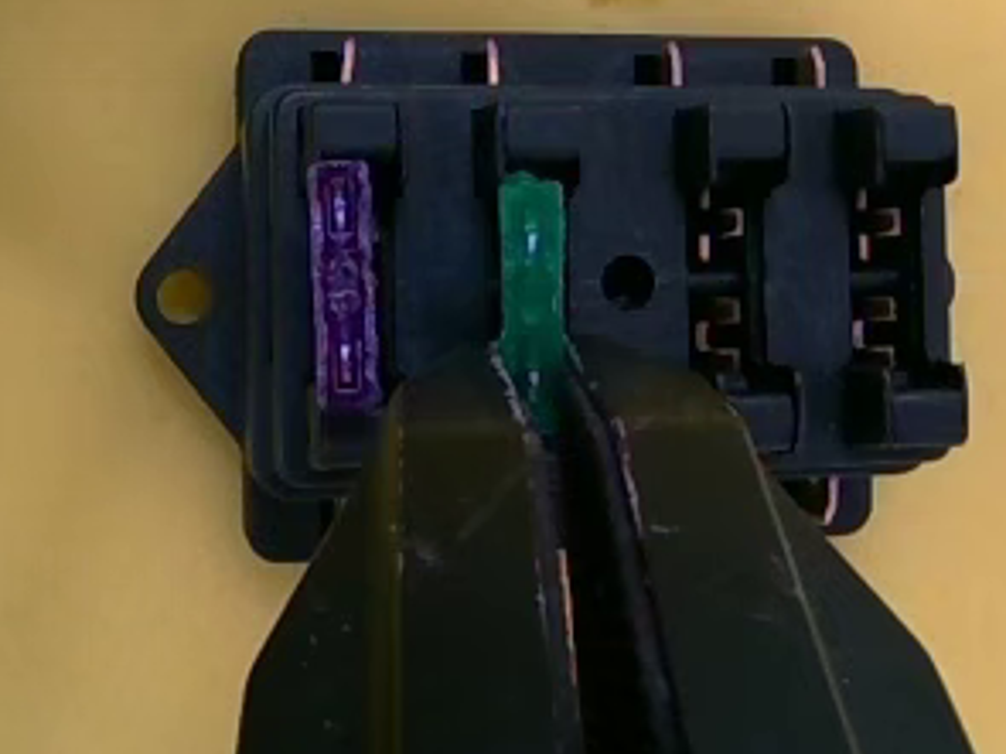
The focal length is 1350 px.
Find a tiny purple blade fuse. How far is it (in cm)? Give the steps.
Location: (342, 226)
Edges: (339, 161), (349, 410)
Apparent size = √((349 - 339)² + (410 - 161)²) = 249 px
Physical size ≈ 2.1 cm
Distance = focal length × physical size / apparent size = 1350 × 2.1 / 249 = 11.4 cm
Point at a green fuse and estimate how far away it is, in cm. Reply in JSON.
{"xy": [533, 213], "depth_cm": 11.2}
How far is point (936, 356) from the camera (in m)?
0.121
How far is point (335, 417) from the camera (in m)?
0.116
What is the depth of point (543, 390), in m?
0.102
